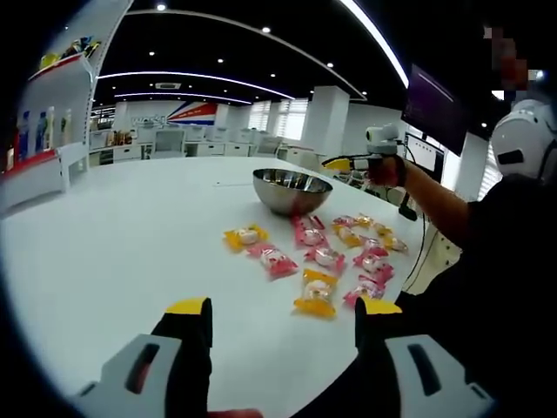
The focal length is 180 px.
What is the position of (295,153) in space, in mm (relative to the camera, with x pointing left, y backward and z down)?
(-201, -3241, -1067)

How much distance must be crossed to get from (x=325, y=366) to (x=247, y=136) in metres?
2.87

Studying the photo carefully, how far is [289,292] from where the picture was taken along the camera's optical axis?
22.9 cm

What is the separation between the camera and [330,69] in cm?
281.5

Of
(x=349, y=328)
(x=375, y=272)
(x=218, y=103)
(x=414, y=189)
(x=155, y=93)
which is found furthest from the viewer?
(x=218, y=103)

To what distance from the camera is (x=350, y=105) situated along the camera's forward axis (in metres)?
4.63

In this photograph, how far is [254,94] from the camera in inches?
216.47

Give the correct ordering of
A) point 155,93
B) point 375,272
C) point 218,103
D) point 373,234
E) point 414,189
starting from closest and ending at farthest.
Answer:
point 375,272 < point 414,189 < point 373,234 < point 155,93 < point 218,103

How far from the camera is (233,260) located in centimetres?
26.7

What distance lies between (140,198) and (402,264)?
2.171ft

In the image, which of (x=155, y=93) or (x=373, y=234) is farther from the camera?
(x=155, y=93)

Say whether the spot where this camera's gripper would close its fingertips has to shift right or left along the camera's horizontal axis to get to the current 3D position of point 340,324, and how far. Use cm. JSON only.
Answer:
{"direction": "right", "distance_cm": 7.1}

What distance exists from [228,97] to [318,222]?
7058mm

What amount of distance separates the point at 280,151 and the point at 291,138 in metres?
2.67

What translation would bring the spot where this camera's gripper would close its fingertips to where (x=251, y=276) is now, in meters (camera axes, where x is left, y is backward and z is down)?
(0.043, -0.120, 0.040)

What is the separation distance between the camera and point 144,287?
16.9cm

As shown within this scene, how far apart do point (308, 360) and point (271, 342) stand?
0.143 feet

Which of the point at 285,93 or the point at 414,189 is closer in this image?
the point at 414,189

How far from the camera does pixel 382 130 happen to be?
13.86 inches

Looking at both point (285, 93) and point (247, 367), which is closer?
point (247, 367)

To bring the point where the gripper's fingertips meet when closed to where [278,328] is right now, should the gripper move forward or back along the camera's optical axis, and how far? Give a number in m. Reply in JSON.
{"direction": "forward", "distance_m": 0.049}

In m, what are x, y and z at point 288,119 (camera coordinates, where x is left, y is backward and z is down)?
(-0.131, -5.424, -2.990)

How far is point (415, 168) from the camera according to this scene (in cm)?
35.1

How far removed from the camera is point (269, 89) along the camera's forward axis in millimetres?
4662

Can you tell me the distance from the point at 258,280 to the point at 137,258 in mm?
193

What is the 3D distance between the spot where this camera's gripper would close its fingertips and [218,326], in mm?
105

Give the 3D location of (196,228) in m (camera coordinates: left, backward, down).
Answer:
(0.170, -0.325, 0.032)
